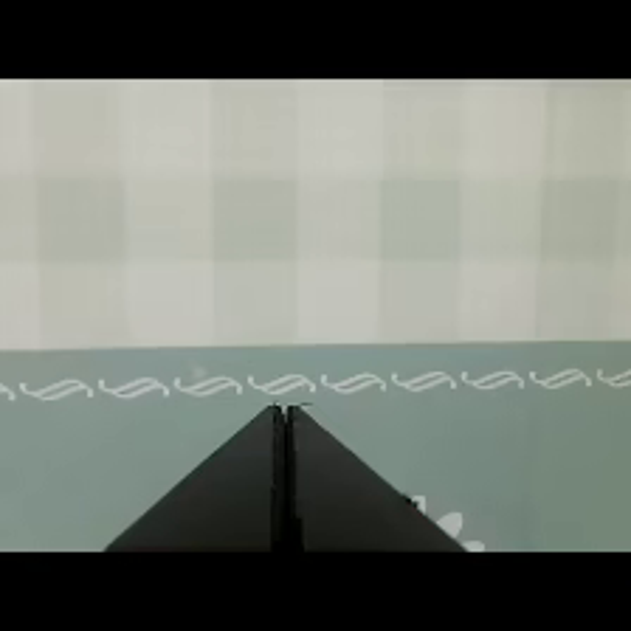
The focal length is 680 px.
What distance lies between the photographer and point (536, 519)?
0.35 meters

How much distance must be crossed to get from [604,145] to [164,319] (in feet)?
0.75

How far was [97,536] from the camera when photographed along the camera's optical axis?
1.068 feet

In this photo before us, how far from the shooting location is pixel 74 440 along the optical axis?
0.32 meters

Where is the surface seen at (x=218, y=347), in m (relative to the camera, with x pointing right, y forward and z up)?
(-0.036, 0.323, -0.010)

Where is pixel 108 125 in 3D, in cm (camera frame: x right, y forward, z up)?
(-8.3, 30.4, 9.1)

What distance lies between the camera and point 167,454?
32.5 centimetres

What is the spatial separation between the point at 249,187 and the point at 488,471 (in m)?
0.18

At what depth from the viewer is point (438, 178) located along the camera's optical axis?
322 millimetres

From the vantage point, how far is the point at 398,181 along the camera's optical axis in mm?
321

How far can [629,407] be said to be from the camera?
347 mm

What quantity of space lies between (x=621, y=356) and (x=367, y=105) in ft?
0.59

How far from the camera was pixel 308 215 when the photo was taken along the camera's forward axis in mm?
319

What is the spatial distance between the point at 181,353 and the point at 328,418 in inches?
3.06

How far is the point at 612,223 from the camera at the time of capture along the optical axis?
335mm

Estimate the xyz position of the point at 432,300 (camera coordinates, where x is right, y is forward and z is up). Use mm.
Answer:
(67, 330, 13)

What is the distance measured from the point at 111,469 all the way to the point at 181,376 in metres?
0.06

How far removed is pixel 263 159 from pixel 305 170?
0.02m
